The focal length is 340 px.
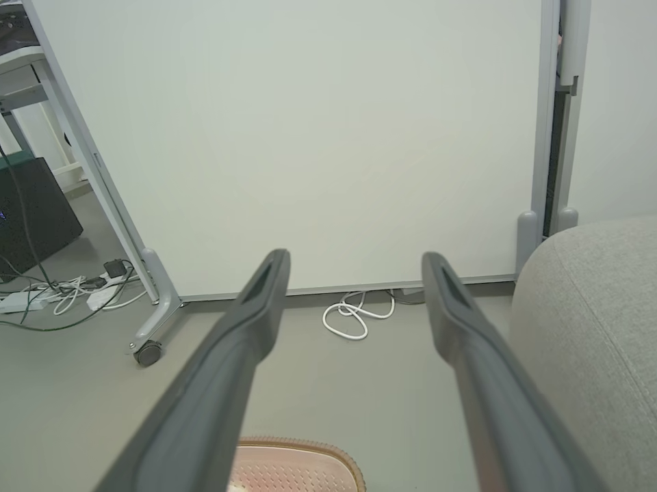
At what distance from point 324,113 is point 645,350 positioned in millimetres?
621

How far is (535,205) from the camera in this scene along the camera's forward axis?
677 mm

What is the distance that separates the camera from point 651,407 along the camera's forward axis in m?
0.21

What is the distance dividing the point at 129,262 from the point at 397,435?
50.68 inches

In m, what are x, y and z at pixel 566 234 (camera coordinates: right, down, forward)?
(0.316, -0.015, 0.417)

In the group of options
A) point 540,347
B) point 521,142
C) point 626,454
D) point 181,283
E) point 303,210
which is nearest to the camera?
point 626,454

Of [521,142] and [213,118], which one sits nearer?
[521,142]

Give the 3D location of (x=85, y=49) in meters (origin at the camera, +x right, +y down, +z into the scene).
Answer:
(-0.507, -0.410, 0.712)

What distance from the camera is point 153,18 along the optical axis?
0.65m

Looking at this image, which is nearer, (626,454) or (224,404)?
(224,404)

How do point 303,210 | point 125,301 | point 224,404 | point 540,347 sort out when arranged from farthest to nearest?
point 125,301, point 303,210, point 540,347, point 224,404

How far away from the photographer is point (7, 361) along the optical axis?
1.06 meters

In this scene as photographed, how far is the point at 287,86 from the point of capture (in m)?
0.67

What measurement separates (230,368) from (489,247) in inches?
30.66

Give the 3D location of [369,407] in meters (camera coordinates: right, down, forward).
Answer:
(0.077, 0.314, 0.644)

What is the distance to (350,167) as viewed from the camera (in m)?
0.72

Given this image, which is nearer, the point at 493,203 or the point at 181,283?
the point at 493,203

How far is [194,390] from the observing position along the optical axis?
6.5cm

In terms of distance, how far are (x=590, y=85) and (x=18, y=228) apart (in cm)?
229.9

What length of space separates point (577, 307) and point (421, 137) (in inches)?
17.66

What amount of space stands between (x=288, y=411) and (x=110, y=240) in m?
1.71

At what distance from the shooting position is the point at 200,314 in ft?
3.47

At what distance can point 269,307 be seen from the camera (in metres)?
0.09
